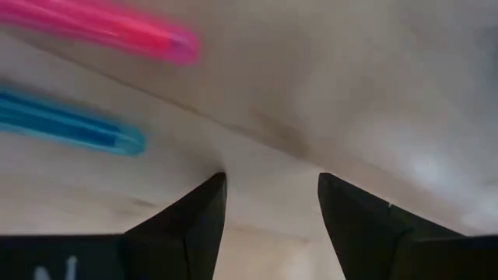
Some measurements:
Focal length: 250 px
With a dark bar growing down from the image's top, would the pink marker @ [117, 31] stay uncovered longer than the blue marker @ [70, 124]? No.
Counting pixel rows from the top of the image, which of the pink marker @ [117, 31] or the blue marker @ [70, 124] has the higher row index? The blue marker.
